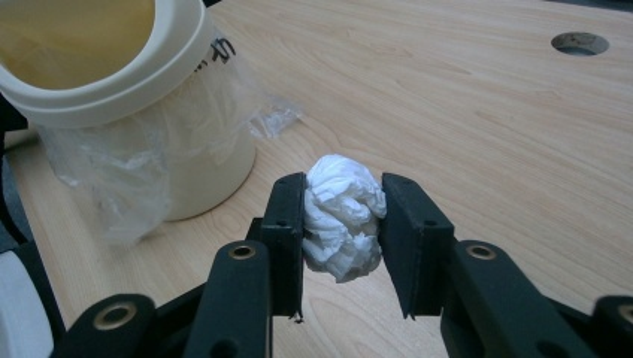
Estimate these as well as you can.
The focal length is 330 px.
depth of the surface at <566, 212>
Reply in plain English.
Answer: Along the camera's viewing axis, the surface at <566, 212> is 8.6 in out.
The crumpled white paper ball @ <341, 217> is how far from the camera? Reply in plain English.
Answer: The crumpled white paper ball @ <341, 217> has a depth from the camera of 3.6 in.
Please verify whether the lens is less than 3 in from the surface at <541, 275>.
Answer: No
As seen in the photo, which lies farther from the camera: the surface at <544, 211> or the surface at <327, 172>? Reply in plain English.
Answer: Looking at the surface at <544, 211> and the surface at <327, 172>, the one further back is the surface at <544, 211>.
How much greater is the camera distance to the surface at <354, 58> than to the surface at <557, 270>? Reply in plain English.
Answer: The additional distance from the camera to the surface at <354, 58>, beyond the surface at <557, 270>, is 7.6 in.
Tell me the distance from the viewpoint to the surface at <279, 294>. Reply in plain English.
Answer: The z-distance from the camera to the surface at <279, 294> is 3.0 in.
